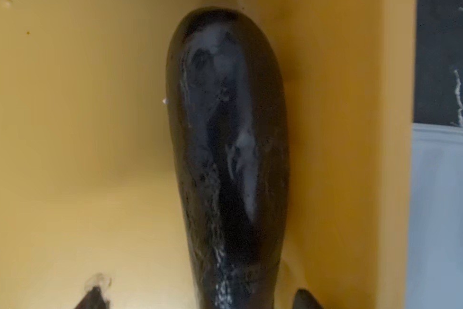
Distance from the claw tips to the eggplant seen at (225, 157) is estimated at 4 centimetres.
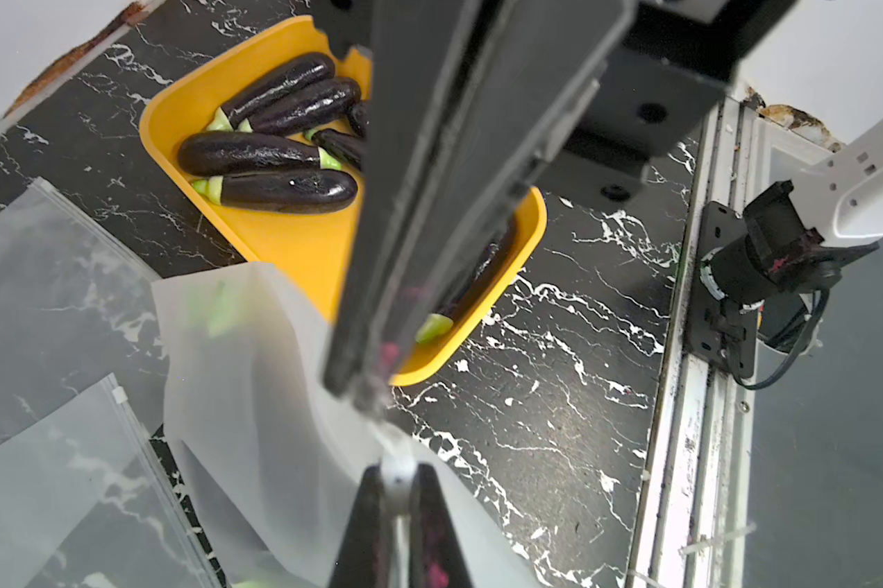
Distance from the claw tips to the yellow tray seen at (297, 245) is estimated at 38 centimetres.
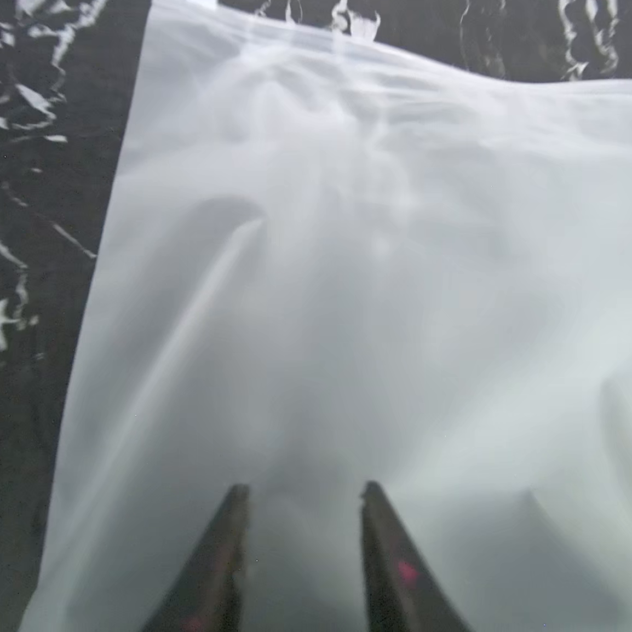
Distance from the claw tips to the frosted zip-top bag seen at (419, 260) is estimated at 9 centimetres.
